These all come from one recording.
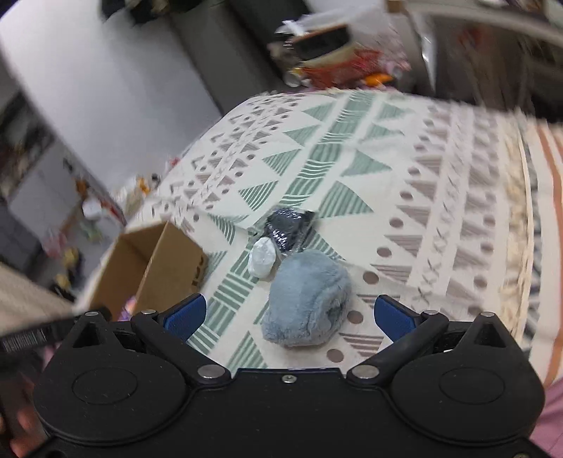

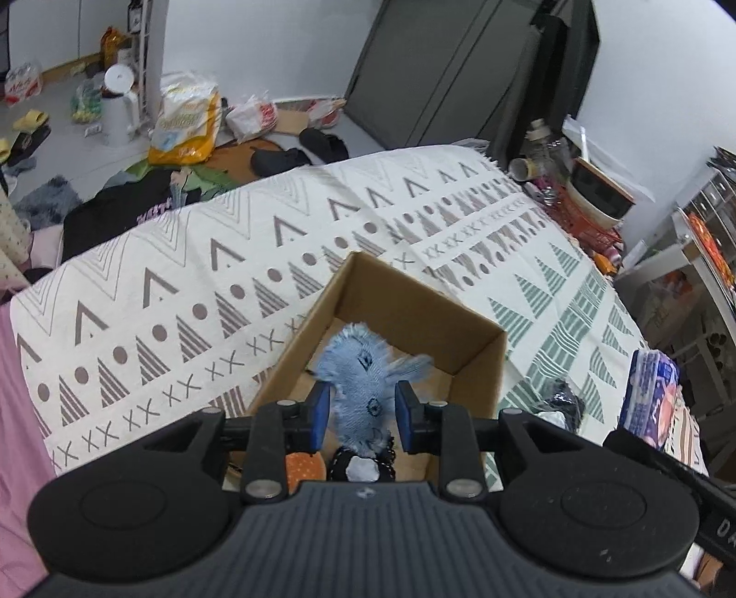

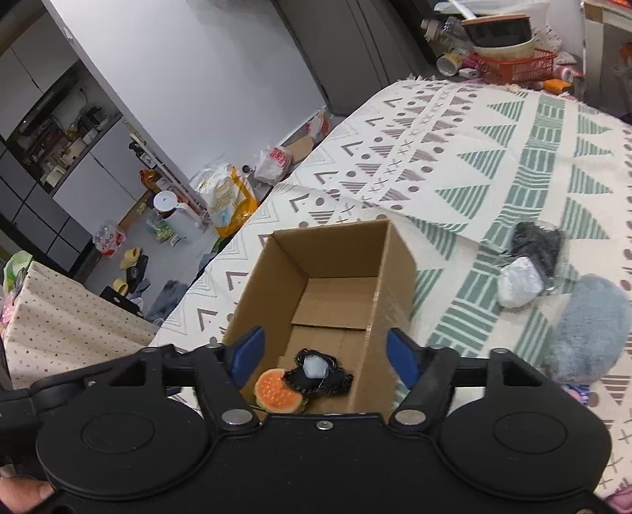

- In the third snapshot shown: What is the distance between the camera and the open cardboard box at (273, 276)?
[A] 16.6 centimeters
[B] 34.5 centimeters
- B
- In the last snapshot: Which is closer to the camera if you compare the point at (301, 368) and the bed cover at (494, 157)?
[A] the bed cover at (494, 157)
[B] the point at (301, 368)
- B
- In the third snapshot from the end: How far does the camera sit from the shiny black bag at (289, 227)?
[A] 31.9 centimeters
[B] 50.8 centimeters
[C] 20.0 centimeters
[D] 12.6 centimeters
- A
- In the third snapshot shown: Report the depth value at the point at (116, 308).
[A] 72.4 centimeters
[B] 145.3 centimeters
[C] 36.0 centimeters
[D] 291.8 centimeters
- A
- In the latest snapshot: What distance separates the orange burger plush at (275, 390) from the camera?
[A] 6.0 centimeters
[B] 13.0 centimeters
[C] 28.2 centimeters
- C
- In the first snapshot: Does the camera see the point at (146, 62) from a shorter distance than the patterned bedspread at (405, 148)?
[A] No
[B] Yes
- A
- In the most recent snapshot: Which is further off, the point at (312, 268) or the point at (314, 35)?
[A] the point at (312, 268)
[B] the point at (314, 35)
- B
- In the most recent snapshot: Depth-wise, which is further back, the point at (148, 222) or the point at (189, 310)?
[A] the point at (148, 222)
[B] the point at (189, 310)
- A
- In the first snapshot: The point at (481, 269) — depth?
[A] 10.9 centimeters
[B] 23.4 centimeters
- B
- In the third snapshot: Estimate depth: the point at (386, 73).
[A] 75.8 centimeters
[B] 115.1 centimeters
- B
